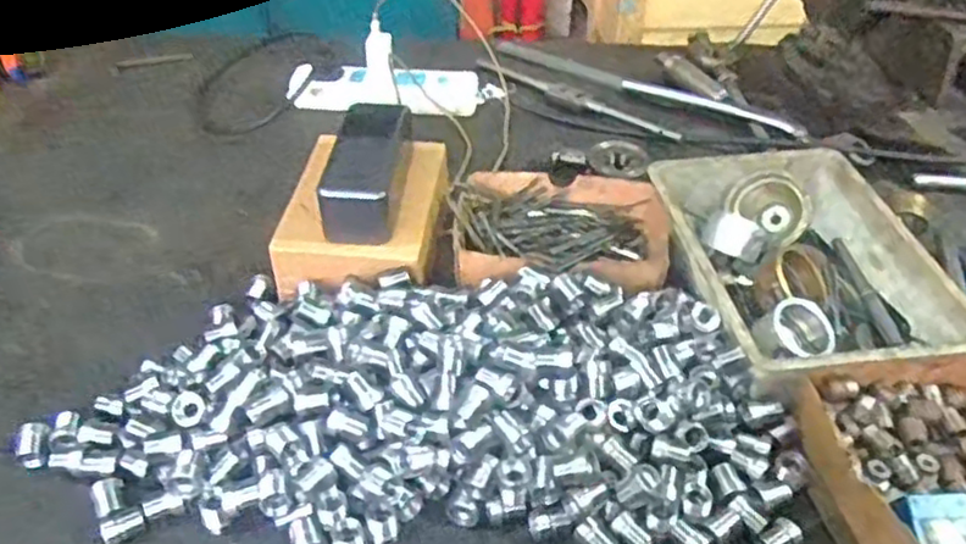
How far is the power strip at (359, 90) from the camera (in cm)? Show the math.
Edges: (288, 87), (485, 96)
True size ≈ 21.8 cm
Size in pixels = √((485 − 288)² + (96 − 87)²) = 197 px
Focal length ≈ 810 px
Depth = focal length × true size / size in pixels = 810 × 21.8 / 197 = 89.6 cm
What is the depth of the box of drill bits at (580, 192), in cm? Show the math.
Edges: (453, 251), (669, 258)
True size ≈ 18.1 cm
Size in pixels = √((669 − 453)² + (258 − 251)²) = 216 px
Depth = focal length × true size / size in pixels = 810 × 18.1 / 216 = 67.9 cm
